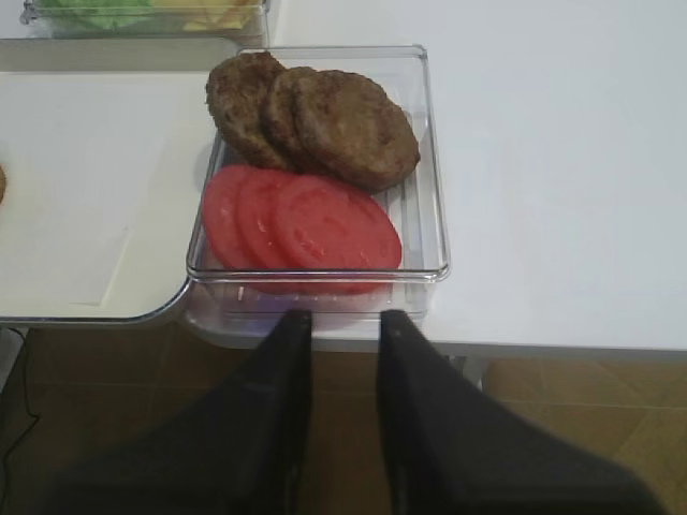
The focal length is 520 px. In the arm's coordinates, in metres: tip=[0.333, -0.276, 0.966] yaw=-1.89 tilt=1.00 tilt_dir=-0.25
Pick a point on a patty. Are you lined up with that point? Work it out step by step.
Patty: pixel (354, 131)
Spot straight below the gripper: (374, 506)
Gap right in the image ≈ -0.005 m
Gap up in the image ≈ 0.199 m
Image right, in the arm's axes = (cos(yaw), sin(yaw)) = (cos(-1.89), sin(-1.89)) = (-0.314, -0.949)
Image up, in the arm's axes = (-sin(yaw), cos(yaw)) = (0.949, -0.314)
Move = gap right · image right + gap up · image up = -0.005 · (-0.314, -0.949) + 0.199 · (0.949, -0.314) = (0.190, -0.058) m
New position = tip + move = (0.333, -0.276) + (0.190, -0.058) = (0.523, -0.334) m
Length of the move = √(0.190² + (-0.058)²) = 0.199 m
Lined up (within 0.02 m)? 0.199 ≥ 0.02, so no
